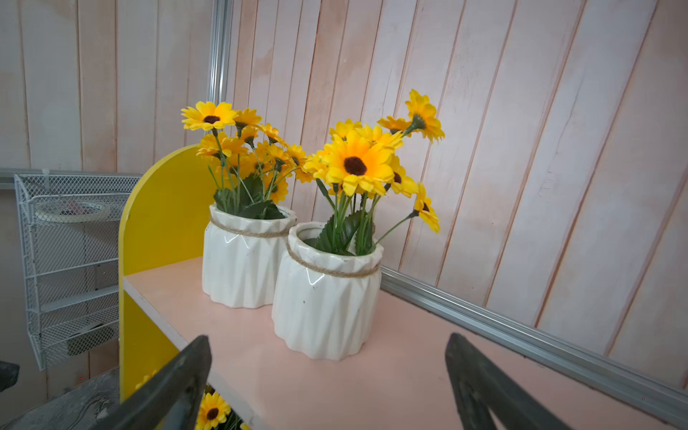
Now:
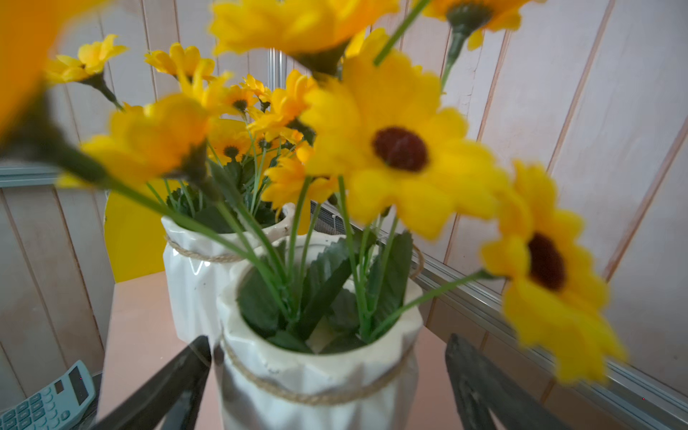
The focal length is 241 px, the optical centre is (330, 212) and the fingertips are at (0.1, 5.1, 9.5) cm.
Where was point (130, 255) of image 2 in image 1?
[143, 251]
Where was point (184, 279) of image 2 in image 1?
[236, 252]
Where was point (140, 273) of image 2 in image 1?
[151, 266]
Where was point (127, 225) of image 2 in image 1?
[142, 228]
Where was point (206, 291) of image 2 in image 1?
[254, 258]
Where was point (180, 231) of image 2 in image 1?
[235, 217]
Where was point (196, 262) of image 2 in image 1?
[247, 239]
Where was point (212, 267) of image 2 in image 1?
[258, 241]
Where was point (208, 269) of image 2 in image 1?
[256, 243]
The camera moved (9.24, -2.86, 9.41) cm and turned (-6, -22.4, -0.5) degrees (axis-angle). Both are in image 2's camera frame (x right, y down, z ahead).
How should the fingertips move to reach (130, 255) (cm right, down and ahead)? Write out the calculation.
Same point in image 1: (143, 251)
Lens distortion: small
Without the rotation = (143, 251) rotated by (6, 22.4, 0.5) degrees = (264, 220)
Parallax in x = 264 - 130 = 134 px
Pixels from centre = 264 - 330 = -66 px
Depth = (focal length · move right - pixels from centre · move ahead) / parallax = (241 · 9.24 - (-66) · 9.41) / 134 = (2226.84 - (-621.06)) / 134 = 2847.9 / 134 = 21.3 cm
Right of the camera ≈ -17.7 cm
Down from the camera ≈ 3.6 cm
Offset = (right, down, depth) - fingertips = (-17.7, 3.6, 21.3) - (0.1, 5.1, 9.5) = (-17.8, -1.5, 11.8) cm
If I closed now, would that point be between the fingertips? no
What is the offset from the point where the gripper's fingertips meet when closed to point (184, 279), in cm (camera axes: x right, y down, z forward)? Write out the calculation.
Same point in image 1: (236, 252)
Lens distortion: small
Without the rotation = (236, 252) rotated by (6, 22.4, 0.5) degrees = (335, 224)
Parallax in x = 335 - 184 = 151 px
Pixels from centre = 335 - 330 = 5 px
Depth = (focal length · move right - pixels from centre · move ahead) / parallax = (241 · 9.24 - 5 · 9.41) / 151 = (2226.84 - 47.05) / 151 = 2179.79 / 151 = 14.4 cm
Right of the camera ≈ -8.7 cm
Down from the camera ≈ 3.8 cm
Offset = (right, down, depth) - fingertips = (-8.7, 3.8, 14.4) - (0.1, 5.1, 9.5) = (-8.8, -1.3, 4.9) cm
If I closed now, would that point be between the fingertips? no
